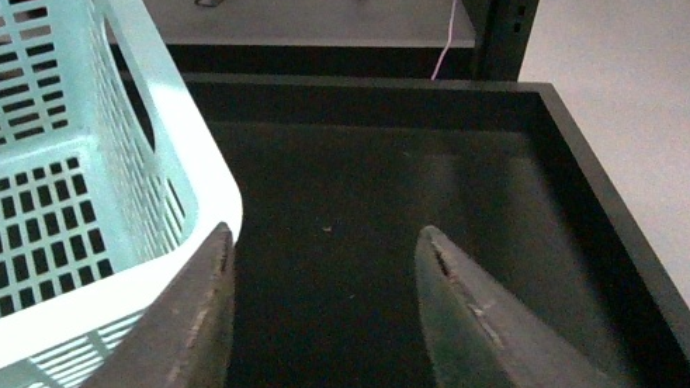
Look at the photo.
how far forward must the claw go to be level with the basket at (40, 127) 31.3 cm
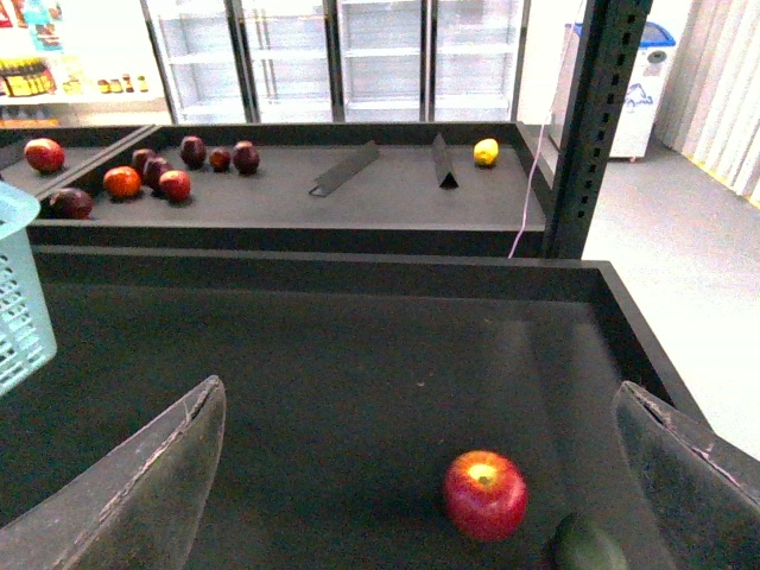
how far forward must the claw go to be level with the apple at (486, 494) 21.3 cm
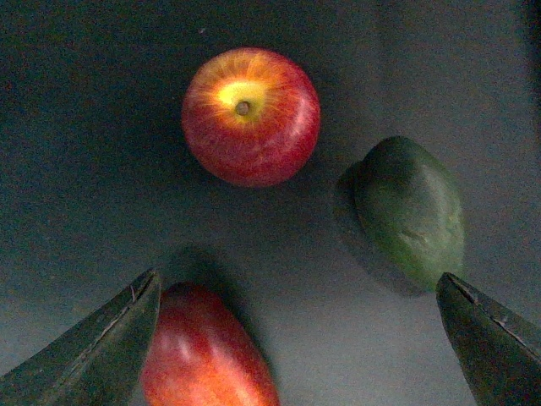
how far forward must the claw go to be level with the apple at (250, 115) 9.8 cm
